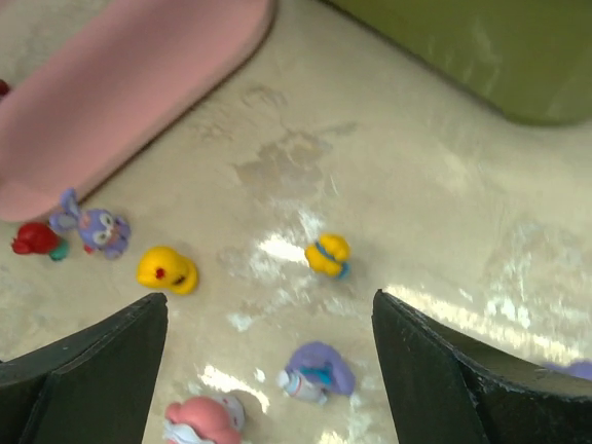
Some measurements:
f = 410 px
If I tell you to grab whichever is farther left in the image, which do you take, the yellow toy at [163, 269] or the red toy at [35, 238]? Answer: the red toy
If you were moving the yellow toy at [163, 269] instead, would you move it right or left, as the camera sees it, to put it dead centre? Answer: right
